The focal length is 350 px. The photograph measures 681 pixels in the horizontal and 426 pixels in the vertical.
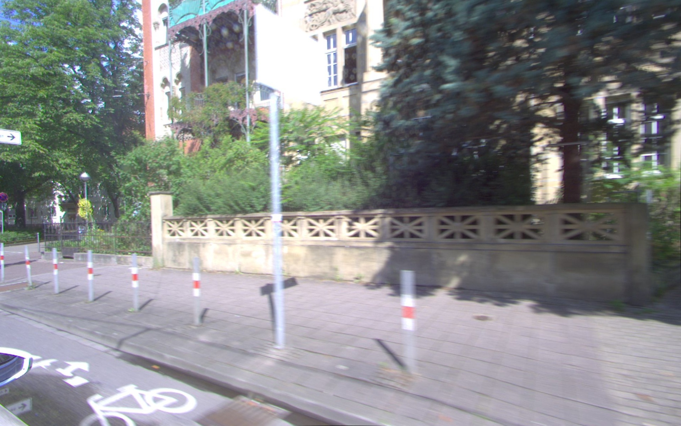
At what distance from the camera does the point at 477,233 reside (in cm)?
657

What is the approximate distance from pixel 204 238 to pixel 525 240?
7304mm

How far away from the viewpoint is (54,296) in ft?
21.7

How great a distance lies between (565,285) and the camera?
5286mm

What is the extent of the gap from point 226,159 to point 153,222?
4156 mm

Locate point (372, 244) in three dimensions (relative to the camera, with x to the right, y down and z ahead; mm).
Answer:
(603, 463, 6750)

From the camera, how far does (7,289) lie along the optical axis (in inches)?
295

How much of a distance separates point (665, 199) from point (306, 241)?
8232mm

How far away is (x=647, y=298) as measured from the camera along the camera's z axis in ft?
15.8

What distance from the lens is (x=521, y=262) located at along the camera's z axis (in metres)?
5.56

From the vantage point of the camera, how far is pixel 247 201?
323 inches

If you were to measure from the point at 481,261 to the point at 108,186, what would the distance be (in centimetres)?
4847

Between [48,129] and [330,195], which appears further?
[48,129]

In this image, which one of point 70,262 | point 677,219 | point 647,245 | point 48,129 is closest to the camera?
point 647,245

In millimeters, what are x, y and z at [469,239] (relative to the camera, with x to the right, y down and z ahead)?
(2226, 332, 6021)

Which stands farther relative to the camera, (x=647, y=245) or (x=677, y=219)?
(x=677, y=219)

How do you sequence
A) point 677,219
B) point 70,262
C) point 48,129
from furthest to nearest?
1. point 48,129
2. point 70,262
3. point 677,219

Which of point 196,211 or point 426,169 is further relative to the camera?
point 196,211

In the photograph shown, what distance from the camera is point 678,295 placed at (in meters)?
5.49

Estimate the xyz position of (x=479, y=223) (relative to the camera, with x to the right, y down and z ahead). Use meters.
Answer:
(2.42, 0.06, 6.08)

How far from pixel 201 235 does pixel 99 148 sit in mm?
16246

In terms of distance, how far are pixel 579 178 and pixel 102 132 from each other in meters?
21.9

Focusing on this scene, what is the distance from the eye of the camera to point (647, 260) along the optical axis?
15.8 ft
